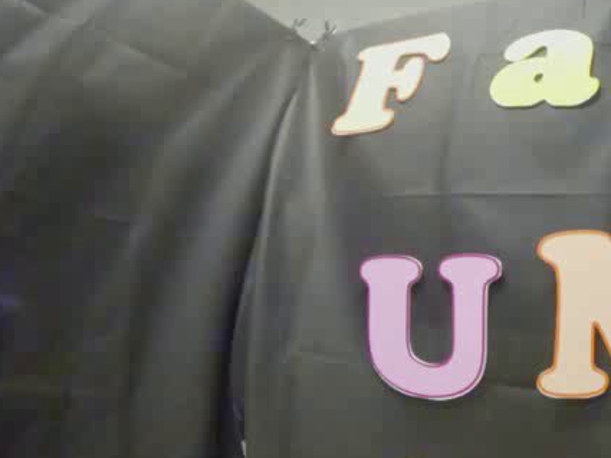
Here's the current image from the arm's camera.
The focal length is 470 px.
Operator: how far between the surface at [281, 432] and the surface at [240, 325]
Robot: ~30.3 cm
Operator: In this picture, how far from the camera is the surface at [375, 233]?
Robot: Depth: 102.8 cm.
Operator: How far away from the viewer does the surface at [598, 379] sit?
Robot: Approximately 62.5 cm.
Operator: Check whether the surface at [595, 231] lies at a greater depth than the surface at [355, 105].
Robot: no
Operator: What's the distance from my viewpoint to the surface at [281, 348]?
Robot: Around 108.6 cm.
Operator: For this image, determine the depth of the surface at [281, 432].
Robot: The camera is 101.9 cm from the surface at [281, 432].
